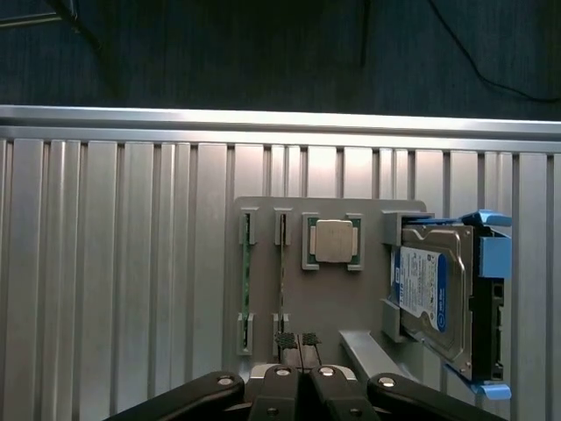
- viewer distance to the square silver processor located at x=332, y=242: 355 millimetres.
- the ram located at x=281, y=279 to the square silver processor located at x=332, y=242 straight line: 65 millimetres.
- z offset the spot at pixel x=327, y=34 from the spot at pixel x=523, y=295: 884 millimetres.
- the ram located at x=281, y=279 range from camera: 361 millimetres.
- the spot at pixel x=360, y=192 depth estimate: 379 millimetres.
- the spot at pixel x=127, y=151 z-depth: 373 millimetres.
